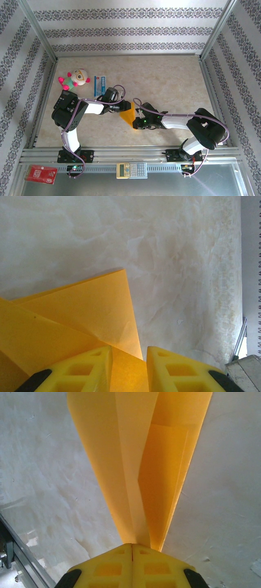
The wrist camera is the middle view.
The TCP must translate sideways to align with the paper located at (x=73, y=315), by 2.9 cm to the left.
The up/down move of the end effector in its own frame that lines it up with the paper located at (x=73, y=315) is 2.7 cm up.
